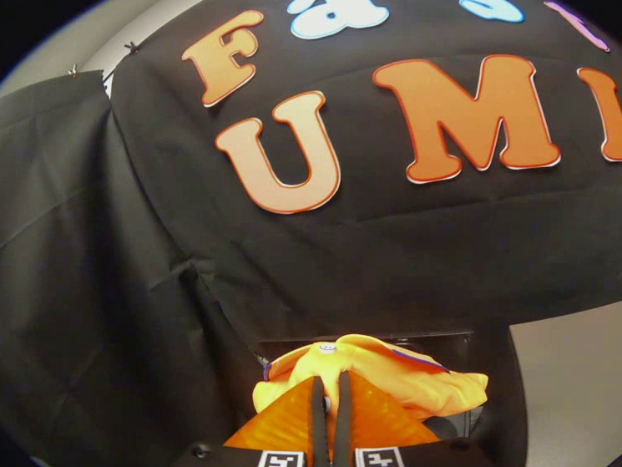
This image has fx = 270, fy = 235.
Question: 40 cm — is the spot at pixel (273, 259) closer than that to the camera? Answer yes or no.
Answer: no

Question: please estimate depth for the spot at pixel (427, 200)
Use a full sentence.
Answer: The z-distance from the camera to the spot at pixel (427, 200) is 55.6 cm.

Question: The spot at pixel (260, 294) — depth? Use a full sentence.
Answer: The spot at pixel (260, 294) sits 88.8 cm from the camera.

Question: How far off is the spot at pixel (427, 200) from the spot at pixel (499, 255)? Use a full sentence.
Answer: Measured point to point, the spot at pixel (499, 255) and the spot at pixel (427, 200) are 23.9 cm apart.

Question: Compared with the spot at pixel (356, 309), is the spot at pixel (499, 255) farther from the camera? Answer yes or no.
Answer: no

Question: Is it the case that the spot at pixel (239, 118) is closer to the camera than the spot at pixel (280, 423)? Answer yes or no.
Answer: no

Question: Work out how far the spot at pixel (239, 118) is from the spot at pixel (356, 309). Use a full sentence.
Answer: A string stretched from the spot at pixel (239, 118) to the spot at pixel (356, 309) would measure 70.5 cm.

